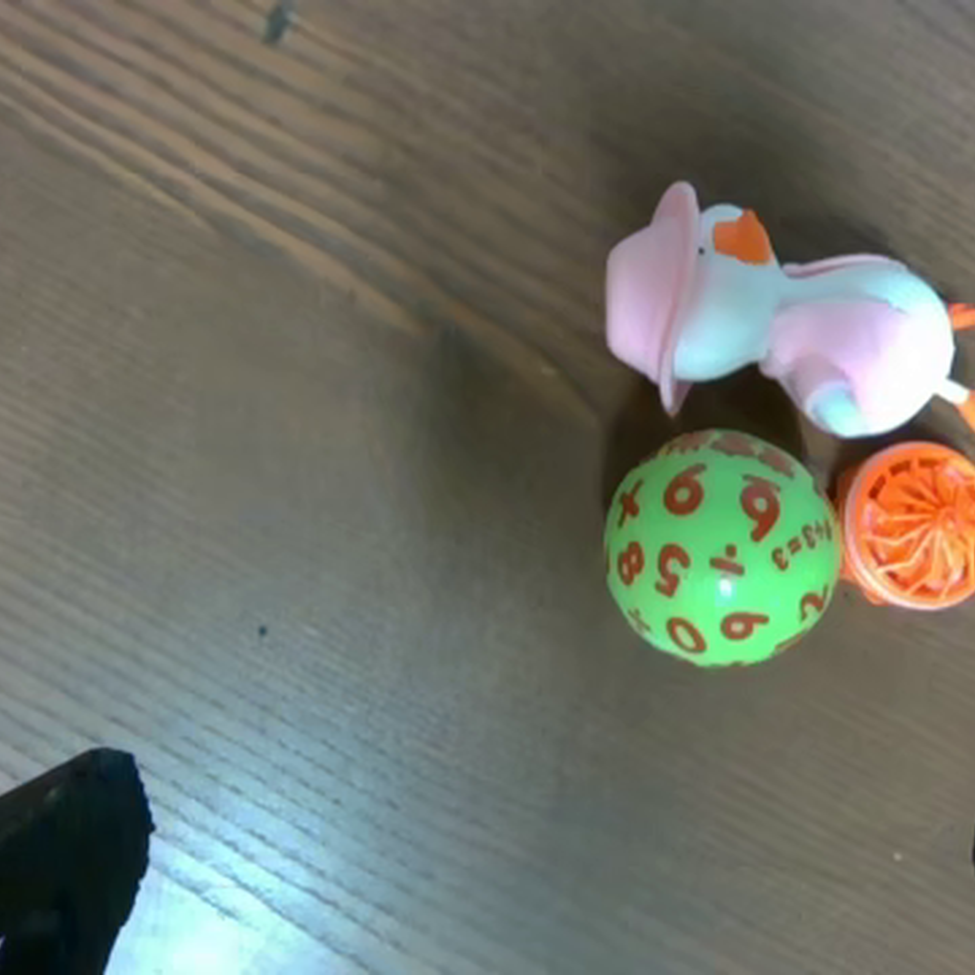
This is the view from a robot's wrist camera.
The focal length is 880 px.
If y increases upward from the bottom of the image, is the y of the green ball minus the y of the duck positive or negative? -> negative
A card covers exactly one half of the image, left or right. Which half must it be if the green ball is showing? -> left
Turned upside down, would this picture show the green ball on the gripper's left? -> yes
If this photo were flipped top to bottom, which half would the duck appear in, right or left? -> right
Which side edge of the frame is the duck closest to: right or left? -> right
